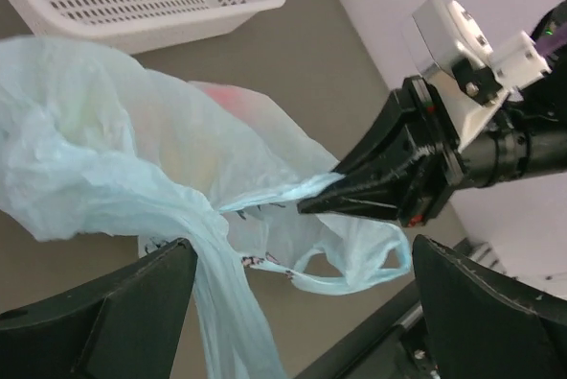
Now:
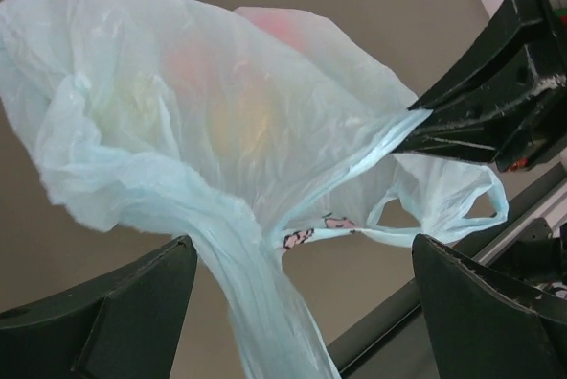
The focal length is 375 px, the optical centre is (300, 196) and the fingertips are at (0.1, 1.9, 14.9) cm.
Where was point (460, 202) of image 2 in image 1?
[376, 256]
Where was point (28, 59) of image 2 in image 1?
out of view
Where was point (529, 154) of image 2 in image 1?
[421, 210]
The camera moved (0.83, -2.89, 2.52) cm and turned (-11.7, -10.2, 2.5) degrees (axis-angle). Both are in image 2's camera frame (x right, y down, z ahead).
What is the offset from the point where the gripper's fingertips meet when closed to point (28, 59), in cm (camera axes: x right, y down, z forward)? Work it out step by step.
In image 1: out of view, so can't triangulate
Depth ~ 21.0 cm
Right of the camera ~ -15.5 cm
Down from the camera ~ -7.7 cm
Offset = (right, down, depth) - fingertips = (-15.5, -7.7, 21.0) - (0.1, 1.9, 14.9) = (-15.6, -9.6, 6.1) cm
Between the fingers? no
